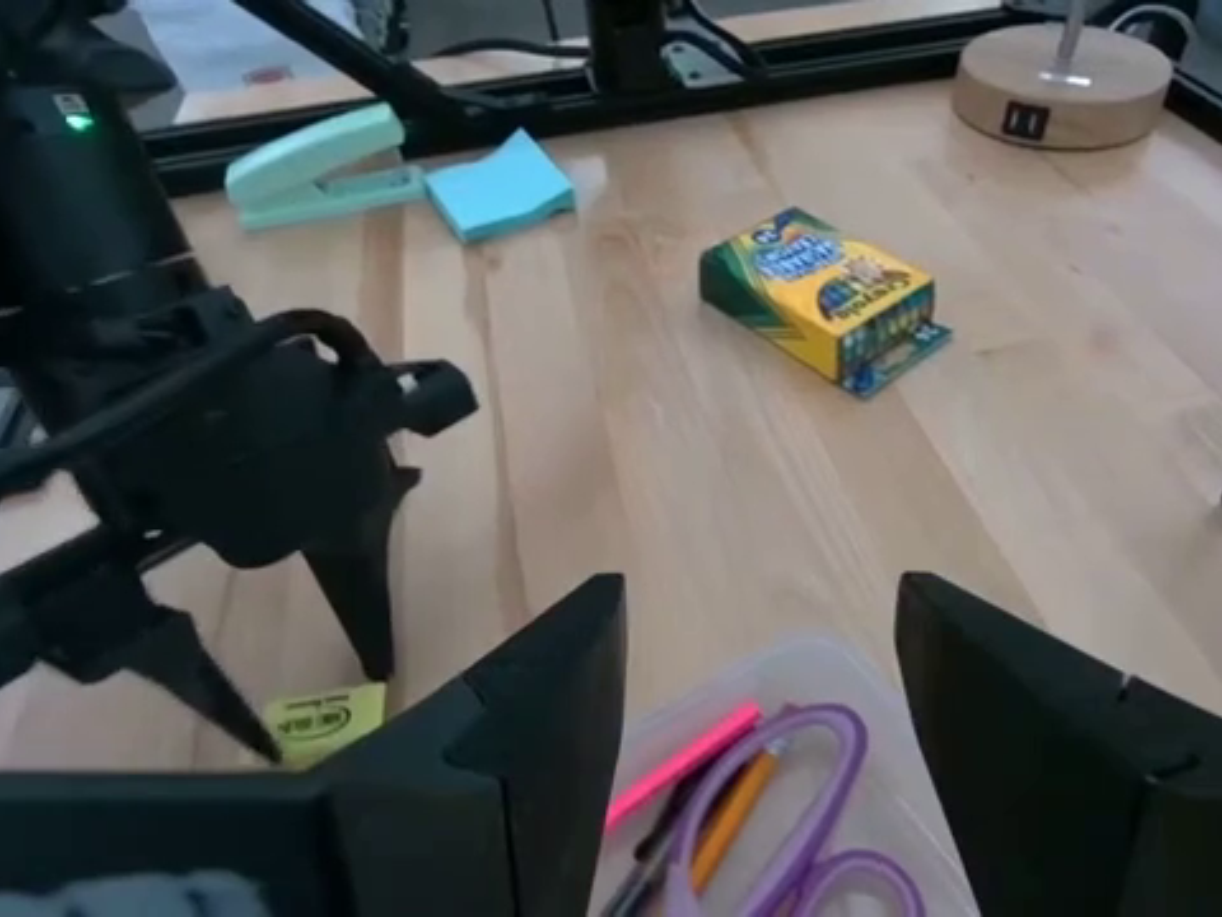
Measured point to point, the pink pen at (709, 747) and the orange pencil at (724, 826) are 2.4 centimetres apart.
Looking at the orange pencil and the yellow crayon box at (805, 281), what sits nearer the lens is the orange pencil.
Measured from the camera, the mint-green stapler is 51.8 centimetres away.
